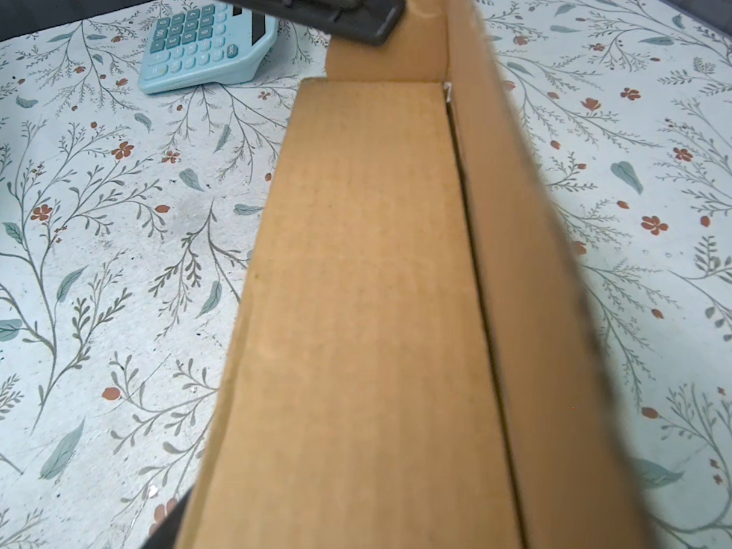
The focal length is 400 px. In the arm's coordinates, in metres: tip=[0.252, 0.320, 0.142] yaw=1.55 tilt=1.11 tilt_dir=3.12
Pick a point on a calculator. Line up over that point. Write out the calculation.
Calculator: pixel (212, 42)
Where the gripper would land: (366, 530)
Offset right in the picture ≈ -0.152 m
Offset up in the picture ≈ 0.377 m
Picture right, in the arm's axes = (cos(yaw), sin(yaw)) = (cos(1.55), sin(1.55)) = (0.021, 1.000)
Picture up, in the arm's axes = (-sin(yaw), cos(yaw)) = (-1.000, 0.021)
Move = offset right × picture right + offset up × picture up = -0.152 × (0.021, 1.000) + 0.377 × (-1.000, 0.021) = (-0.380, -0.144) m
New position = tip + move = (0.252, 0.320) + (-0.380, -0.144) = (-0.128, 0.176) m
Distance to move = √((-0.380)² + (-0.144)²) = 0.406 m
Lined up already (within 0.02 m)? 0.406 ≥ 0.02, so no
